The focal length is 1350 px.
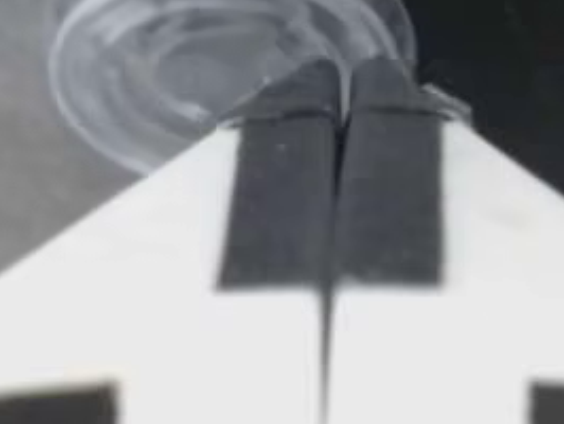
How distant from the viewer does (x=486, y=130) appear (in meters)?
0.226

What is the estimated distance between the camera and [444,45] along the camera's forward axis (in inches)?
9.08

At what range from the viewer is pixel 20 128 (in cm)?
26.4

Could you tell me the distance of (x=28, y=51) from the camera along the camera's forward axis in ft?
0.871

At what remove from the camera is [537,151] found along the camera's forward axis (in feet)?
0.728
